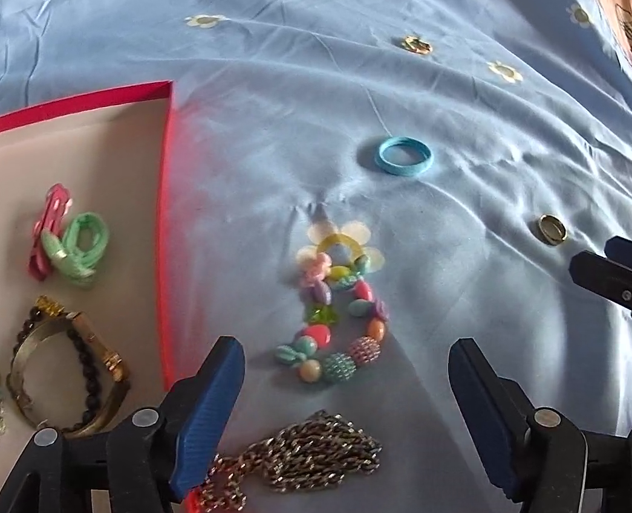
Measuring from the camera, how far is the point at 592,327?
6.78 inches

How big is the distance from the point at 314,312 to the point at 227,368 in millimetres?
79

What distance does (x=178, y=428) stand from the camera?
7.2cm

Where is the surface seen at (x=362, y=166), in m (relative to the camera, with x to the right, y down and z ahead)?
(0.030, -0.059, 0.237)

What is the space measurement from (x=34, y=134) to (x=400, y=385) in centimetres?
31.2

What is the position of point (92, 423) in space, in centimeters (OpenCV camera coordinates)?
(-9.7, 7.1, 12.8)

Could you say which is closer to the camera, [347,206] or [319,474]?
[319,474]

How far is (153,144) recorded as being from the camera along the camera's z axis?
229 mm

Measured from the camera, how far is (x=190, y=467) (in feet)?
0.230

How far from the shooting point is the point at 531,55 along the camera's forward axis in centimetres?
42.4

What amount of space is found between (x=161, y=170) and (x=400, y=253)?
5.42 inches

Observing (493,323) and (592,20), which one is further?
(592,20)

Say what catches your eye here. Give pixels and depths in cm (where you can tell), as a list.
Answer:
- silver chain [303, 450]
- pastel bead bracelet [339, 316]
- blue hair tie [402, 155]
- pink clip [55, 207]: 18.2 cm
- red box [164, 212]
- green hair tie [83, 241]

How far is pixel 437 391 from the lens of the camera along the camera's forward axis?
0.494ft

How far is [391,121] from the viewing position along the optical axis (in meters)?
0.259

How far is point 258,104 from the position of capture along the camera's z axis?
10.13 inches

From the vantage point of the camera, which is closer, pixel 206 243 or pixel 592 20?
pixel 206 243

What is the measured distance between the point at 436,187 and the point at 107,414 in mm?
225
